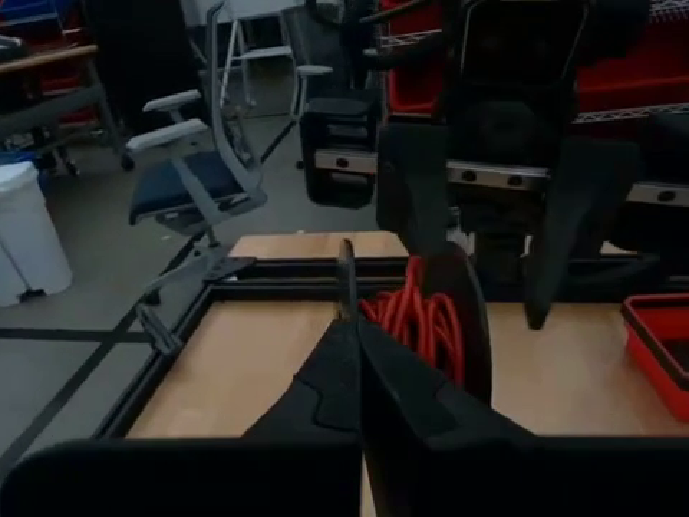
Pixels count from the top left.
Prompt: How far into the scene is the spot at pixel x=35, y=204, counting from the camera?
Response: About 2.05 m

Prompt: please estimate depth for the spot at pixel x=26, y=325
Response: About 2.01 m

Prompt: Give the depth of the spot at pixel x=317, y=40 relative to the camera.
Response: About 3.02 m

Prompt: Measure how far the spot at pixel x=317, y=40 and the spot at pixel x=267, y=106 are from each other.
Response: About 1.68 m

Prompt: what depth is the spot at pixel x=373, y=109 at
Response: About 0.22 m

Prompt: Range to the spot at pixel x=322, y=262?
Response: About 0.64 m

